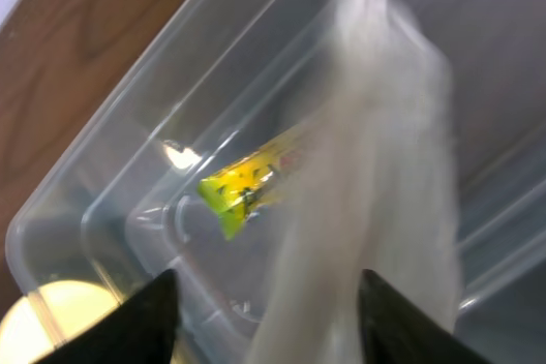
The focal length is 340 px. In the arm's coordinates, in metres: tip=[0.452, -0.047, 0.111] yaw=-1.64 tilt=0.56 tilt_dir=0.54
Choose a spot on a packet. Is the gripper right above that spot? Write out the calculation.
Packet: at (242, 188)
Going straight down, the gripper lands at: (329, 238)
Error right in the picture ≈ -0.043 m
Error up in the picture ≈ 0.030 m
Picture right, in the arm's axes = (cos(yaw), sin(yaw)) = (cos(-1.64), sin(-1.64)) = (-0.069, -0.998)
Picture up, in the arm's axes = (-sin(yaw), cos(yaw)) = (0.998, -0.069)
Move = error right × picture right + error up × picture up = -0.043 × (-0.069, -0.998) + 0.030 × (0.998, -0.069) = (0.033, 0.041) m
New position = tip + move = (0.452, -0.047) + (0.033, 0.041) = (0.485, -0.006) m
Distance to move = √(0.033² + 0.041²) = 0.053 m
Lined up (within 0.02 m)? 0.053 ≥ 0.02, so no
